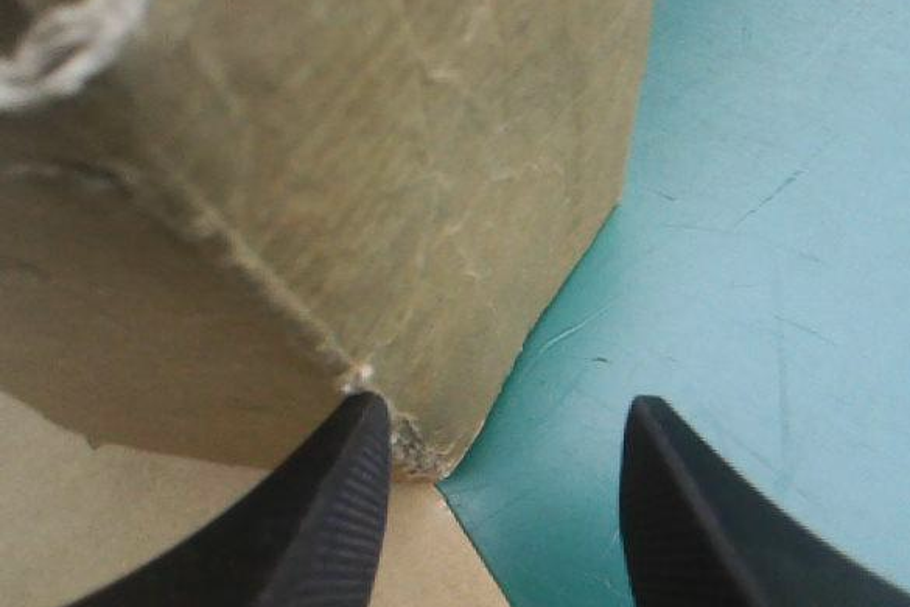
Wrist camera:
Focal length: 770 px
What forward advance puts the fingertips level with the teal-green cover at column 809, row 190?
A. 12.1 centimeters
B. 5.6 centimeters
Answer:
A
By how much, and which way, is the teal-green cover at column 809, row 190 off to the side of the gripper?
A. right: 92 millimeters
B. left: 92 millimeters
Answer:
A
